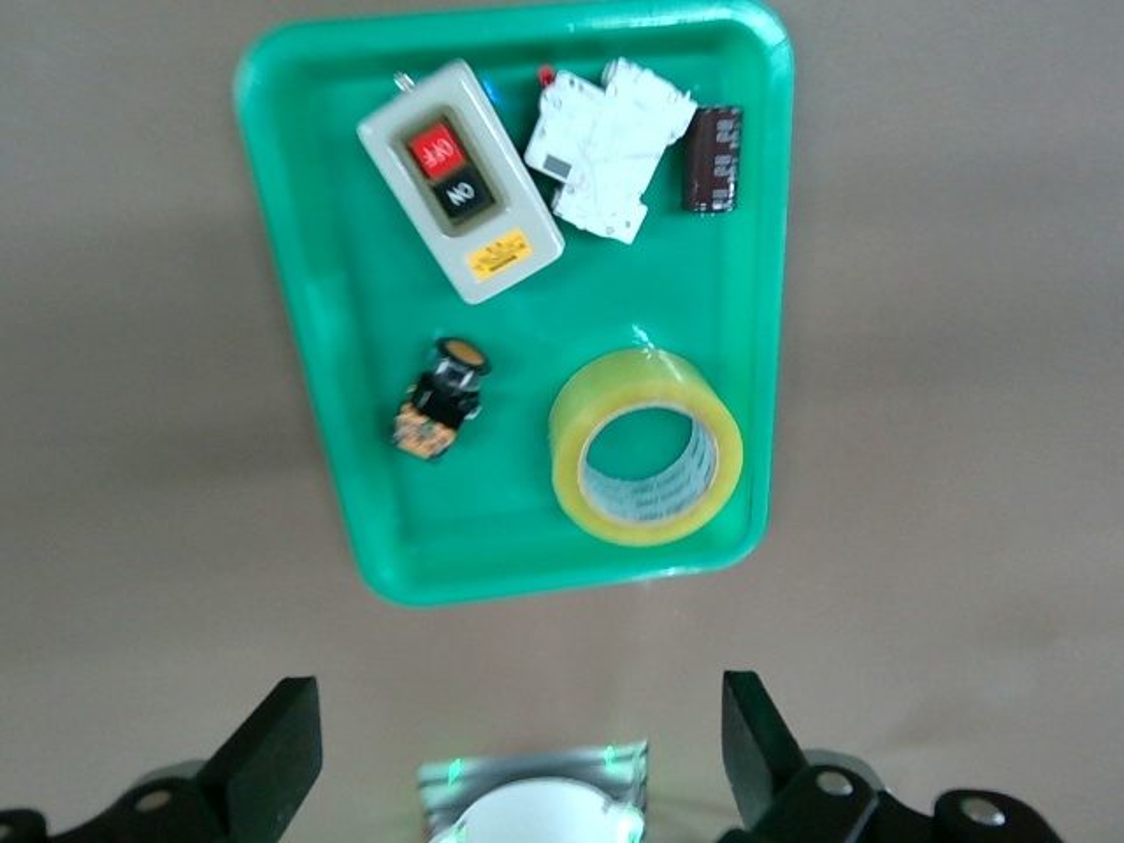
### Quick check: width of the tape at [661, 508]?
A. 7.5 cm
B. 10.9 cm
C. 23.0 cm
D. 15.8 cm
B. 10.9 cm

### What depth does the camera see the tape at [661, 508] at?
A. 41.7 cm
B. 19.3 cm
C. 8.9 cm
A. 41.7 cm

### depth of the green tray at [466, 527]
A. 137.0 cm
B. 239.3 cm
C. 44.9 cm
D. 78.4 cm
C. 44.9 cm

